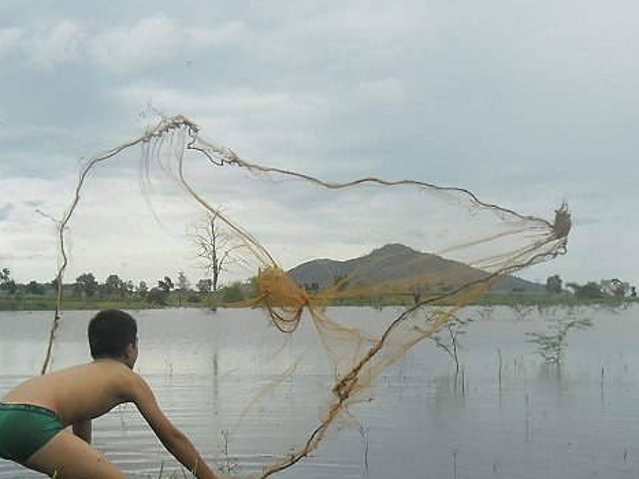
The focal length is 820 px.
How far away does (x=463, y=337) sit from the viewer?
2963 cm

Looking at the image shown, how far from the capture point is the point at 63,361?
71.3ft

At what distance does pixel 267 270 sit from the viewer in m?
6.61

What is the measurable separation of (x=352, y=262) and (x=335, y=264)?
0.14m

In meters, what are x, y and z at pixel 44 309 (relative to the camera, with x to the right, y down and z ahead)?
(-17.73, 4.66, 53.57)

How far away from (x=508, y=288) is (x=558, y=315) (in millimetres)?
37163

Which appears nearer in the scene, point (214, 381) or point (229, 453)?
point (229, 453)

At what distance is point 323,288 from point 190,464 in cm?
187

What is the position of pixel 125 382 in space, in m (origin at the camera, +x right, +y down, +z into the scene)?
(-1.43, 1.07, 6.06)

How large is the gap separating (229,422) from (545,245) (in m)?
7.52

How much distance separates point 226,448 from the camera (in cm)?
1022

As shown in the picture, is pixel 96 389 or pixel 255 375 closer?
pixel 96 389

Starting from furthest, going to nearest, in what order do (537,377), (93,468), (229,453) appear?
1. (537,377)
2. (229,453)
3. (93,468)

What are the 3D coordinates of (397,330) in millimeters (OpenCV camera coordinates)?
(693, 815, 7230)

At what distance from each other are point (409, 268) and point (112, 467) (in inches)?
111

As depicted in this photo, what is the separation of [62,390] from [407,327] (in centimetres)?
286

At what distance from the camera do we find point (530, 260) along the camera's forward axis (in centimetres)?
619

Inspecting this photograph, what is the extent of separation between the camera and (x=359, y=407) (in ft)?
45.8

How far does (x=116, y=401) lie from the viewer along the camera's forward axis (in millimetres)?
6151

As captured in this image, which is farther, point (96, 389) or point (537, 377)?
point (537, 377)

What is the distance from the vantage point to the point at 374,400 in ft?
48.6

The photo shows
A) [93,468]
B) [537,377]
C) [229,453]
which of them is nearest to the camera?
[93,468]

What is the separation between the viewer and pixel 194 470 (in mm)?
5956
